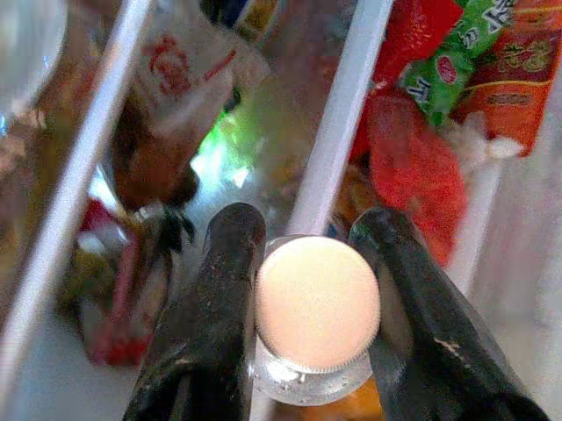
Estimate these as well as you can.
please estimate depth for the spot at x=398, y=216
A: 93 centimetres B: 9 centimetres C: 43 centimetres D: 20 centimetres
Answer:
B
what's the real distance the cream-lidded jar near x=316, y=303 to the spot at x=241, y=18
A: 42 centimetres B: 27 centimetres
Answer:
A
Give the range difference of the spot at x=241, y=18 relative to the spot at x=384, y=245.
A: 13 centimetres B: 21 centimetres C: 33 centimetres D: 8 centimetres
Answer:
C
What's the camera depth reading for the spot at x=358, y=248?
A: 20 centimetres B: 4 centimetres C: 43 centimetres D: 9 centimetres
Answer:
D
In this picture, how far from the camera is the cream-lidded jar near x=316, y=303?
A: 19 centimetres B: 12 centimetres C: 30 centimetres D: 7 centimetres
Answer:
D
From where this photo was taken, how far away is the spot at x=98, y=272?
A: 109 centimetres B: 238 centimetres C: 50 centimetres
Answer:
C
